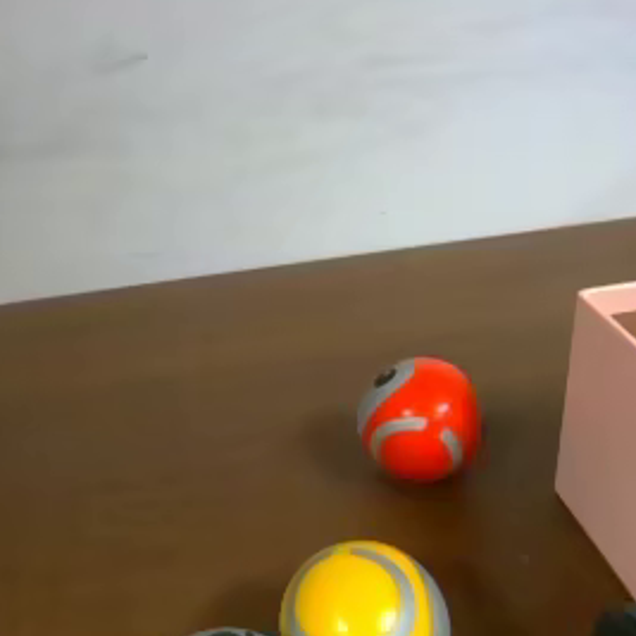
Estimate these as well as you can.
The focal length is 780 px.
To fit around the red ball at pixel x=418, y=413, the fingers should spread 5.5 cm.
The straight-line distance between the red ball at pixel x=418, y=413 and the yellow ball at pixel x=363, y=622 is 12.7 cm.
